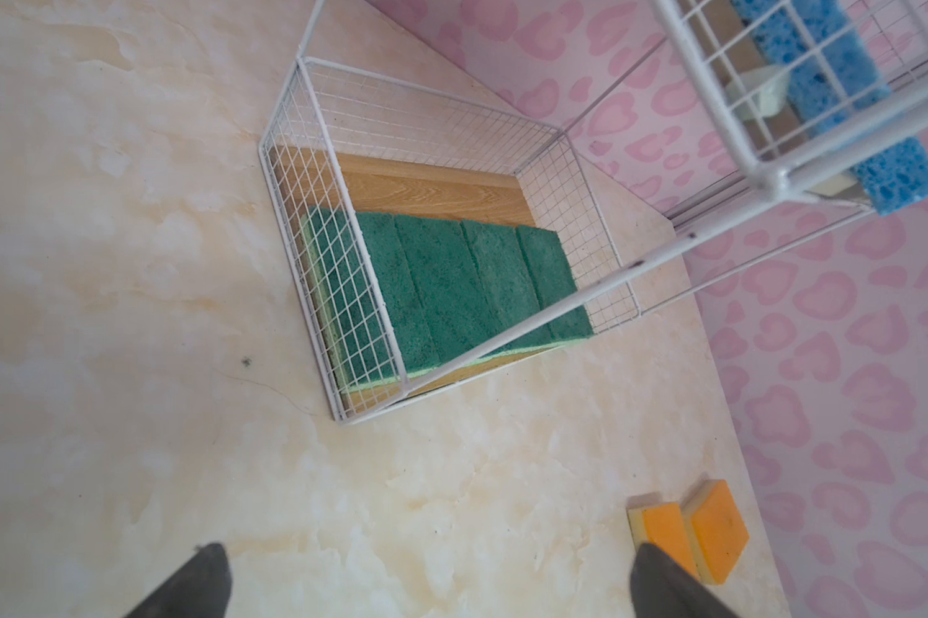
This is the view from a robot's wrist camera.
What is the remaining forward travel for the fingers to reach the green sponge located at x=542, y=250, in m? 0.349 metres along the approach axis.
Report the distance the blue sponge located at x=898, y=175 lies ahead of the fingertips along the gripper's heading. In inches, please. Roughly 3.3 inches ahead of the tips.
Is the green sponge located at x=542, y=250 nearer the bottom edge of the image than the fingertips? No.
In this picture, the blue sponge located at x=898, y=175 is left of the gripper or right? Going by the photo, right.
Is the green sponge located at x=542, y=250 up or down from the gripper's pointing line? Shift down.
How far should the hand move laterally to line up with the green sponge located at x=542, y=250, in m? Maybe 0.124 metres right.
